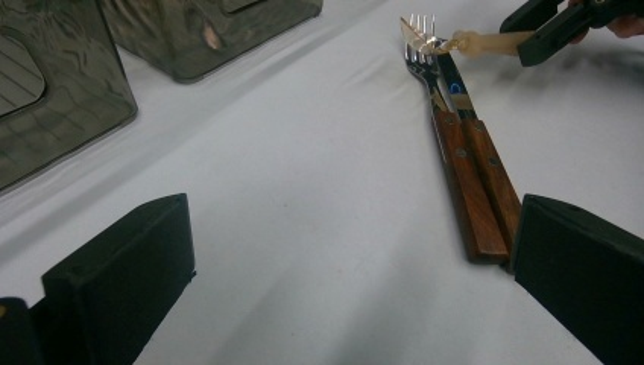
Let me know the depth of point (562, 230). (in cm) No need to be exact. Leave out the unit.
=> 7
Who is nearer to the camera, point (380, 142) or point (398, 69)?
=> point (380, 142)
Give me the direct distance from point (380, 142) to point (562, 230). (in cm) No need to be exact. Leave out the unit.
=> 12
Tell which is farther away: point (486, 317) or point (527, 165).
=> point (527, 165)
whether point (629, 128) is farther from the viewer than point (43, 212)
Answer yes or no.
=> Yes.
